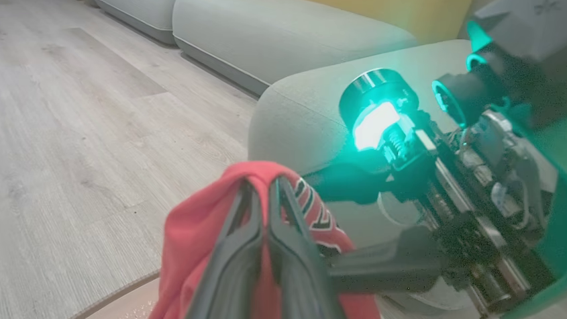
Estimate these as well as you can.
The real-world distance between the surface at x=310, y=129 and the yellow-backed sofa at x=276, y=14 is approximately 0.85 meters.
Looking through the camera, the yellow-backed sofa at x=276, y=14 is about 1.33 meters away.
Seen from the camera, the surface at x=41, y=50 lies further off than the surface at x=396, y=310 by about 1.01 meters.
The vector from the surface at x=165, y=105 to the surface at x=52, y=296 has a length of 0.88 meters.
